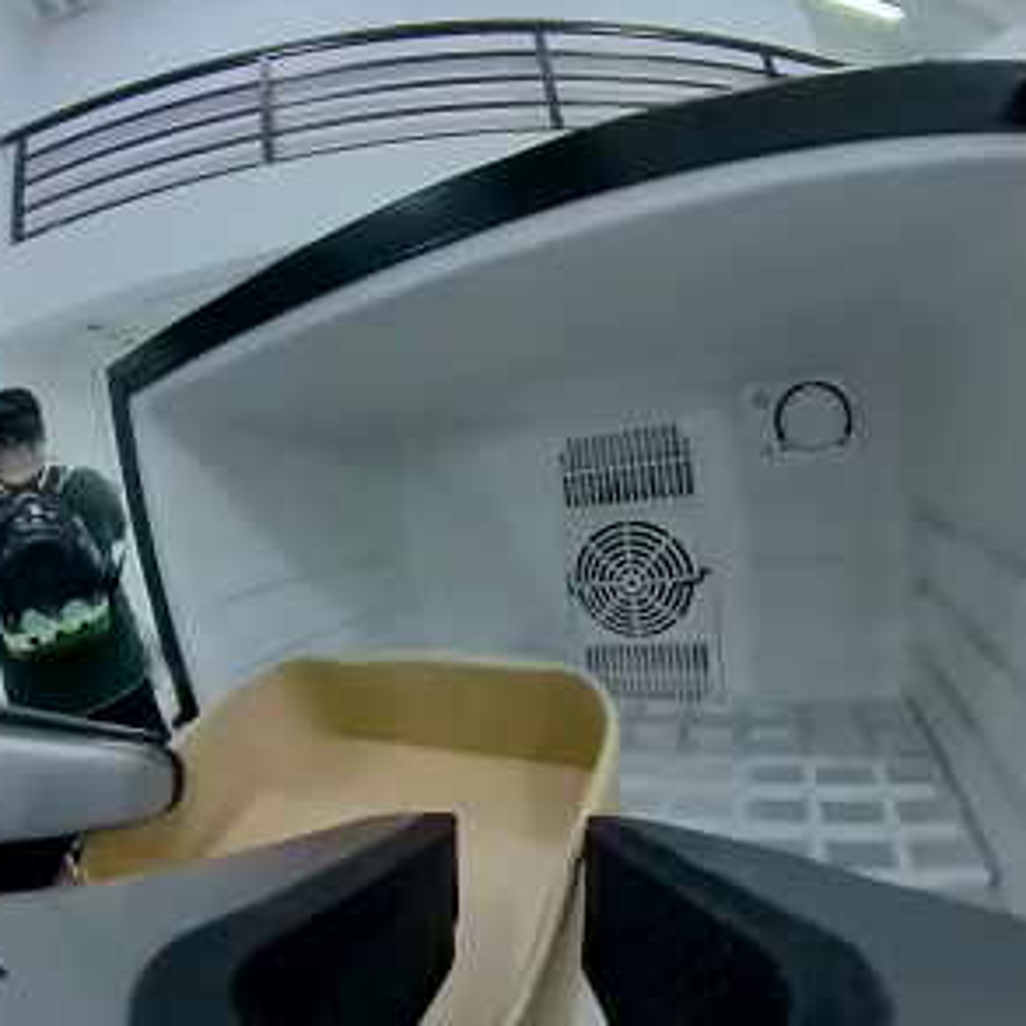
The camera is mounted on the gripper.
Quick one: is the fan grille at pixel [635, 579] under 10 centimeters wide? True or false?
true

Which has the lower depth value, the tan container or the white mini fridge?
tan container

